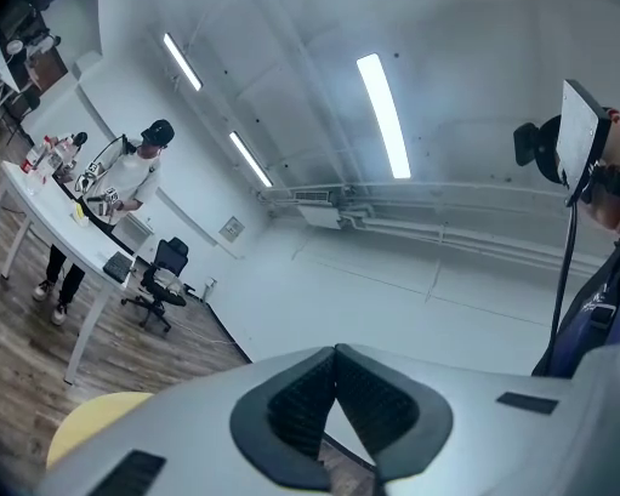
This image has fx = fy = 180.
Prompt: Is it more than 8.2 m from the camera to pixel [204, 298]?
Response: no

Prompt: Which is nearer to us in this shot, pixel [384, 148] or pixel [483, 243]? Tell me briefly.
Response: It's pixel [483, 243].

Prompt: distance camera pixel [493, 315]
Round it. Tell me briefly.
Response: About 1.6 m from the camera.

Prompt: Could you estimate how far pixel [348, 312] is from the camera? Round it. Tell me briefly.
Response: Close to 2.8 m.

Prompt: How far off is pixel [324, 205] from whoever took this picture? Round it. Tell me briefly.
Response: 3.6 m.

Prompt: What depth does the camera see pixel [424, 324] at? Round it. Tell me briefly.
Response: About 2.1 m.

